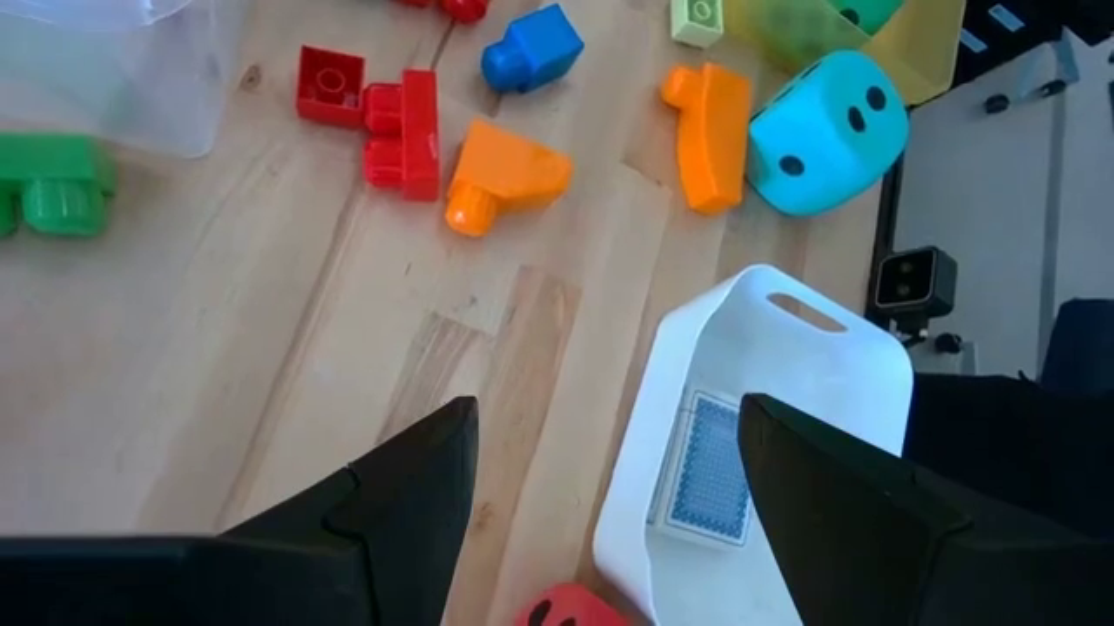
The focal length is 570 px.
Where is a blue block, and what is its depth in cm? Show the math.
Location: (528, 59)
Opposite edges: (483, 75), (575, 29)
Size in pixels = √((575 - 483)² + (75 - 29)²) = 103 px
Real size ≈ 6.4 cm
Distance from the camera = focal length × real size / size in pixels = 570 × 6.4 / 103 = 35.4 cm
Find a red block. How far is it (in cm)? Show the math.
Location: (401, 105)
Opposite edges: (402, 82), (402, 190)
Size in pixels = 190 - 82 = 108 px
Real size ≈ 5.8 cm
Distance from the camera = focal length × real size / size in pixels = 570 × 5.8 / 108 = 30.6 cm
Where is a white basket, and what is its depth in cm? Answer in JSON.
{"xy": [737, 348], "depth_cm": 37.2}
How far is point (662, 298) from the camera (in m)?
0.373
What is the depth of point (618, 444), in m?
0.345
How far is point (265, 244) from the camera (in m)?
0.288
